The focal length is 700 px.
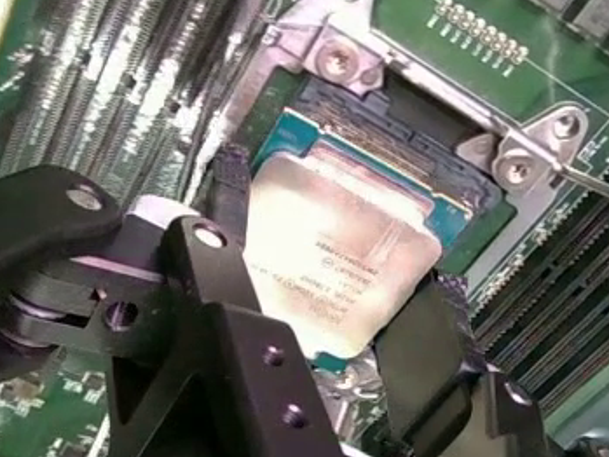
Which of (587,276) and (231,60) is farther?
(587,276)

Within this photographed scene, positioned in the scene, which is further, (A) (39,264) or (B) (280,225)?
(B) (280,225)

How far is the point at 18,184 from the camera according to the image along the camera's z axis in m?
0.098

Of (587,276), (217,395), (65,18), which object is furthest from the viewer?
(587,276)

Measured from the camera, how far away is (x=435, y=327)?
0.139 meters

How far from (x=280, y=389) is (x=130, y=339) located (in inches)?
1.38

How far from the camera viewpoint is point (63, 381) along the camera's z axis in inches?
7.64

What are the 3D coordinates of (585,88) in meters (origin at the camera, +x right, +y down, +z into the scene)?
(0.059, -0.029, 0.152)

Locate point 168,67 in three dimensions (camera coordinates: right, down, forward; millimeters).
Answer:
(-29, -34, 148)

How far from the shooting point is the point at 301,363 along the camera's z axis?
8.6cm

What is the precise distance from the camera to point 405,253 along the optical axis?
0.147m

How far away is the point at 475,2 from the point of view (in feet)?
0.471

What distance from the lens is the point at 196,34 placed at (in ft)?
0.476

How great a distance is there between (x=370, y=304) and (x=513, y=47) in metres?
0.061

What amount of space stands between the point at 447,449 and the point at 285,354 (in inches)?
1.78

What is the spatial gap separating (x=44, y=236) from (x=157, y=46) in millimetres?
67

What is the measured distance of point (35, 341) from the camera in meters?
0.097

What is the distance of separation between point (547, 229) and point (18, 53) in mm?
121

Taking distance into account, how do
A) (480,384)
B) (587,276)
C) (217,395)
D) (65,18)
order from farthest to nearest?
(587,276)
(65,18)
(480,384)
(217,395)

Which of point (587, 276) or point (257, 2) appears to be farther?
point (587, 276)

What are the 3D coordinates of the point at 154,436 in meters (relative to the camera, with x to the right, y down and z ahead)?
(-0.020, 0.028, 0.089)

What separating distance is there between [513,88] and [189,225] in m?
0.081

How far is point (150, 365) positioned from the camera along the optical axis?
0.108 meters
